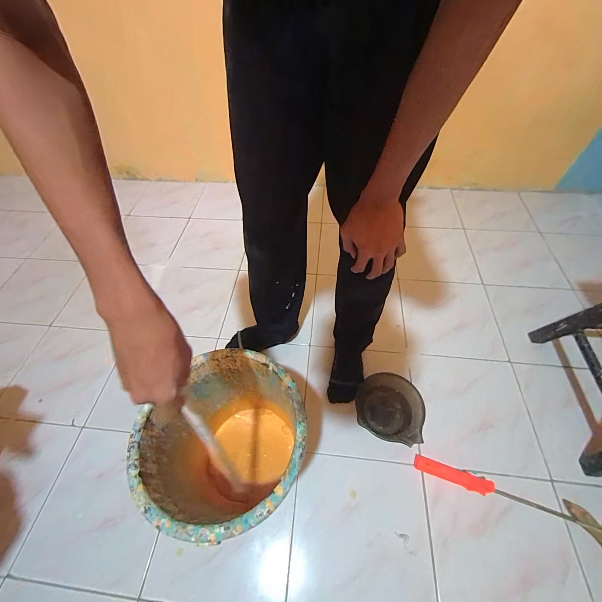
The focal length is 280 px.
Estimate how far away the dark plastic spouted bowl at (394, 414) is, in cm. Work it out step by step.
Edge pixels: (390, 372), (390, 442)
Actual size ≈ 18.5 cm
Size in pixels = 442 - 372 = 70 px
Depth = focal length · actual size / size in pixels = 280 · 18.5 / 70 = 74.0 cm
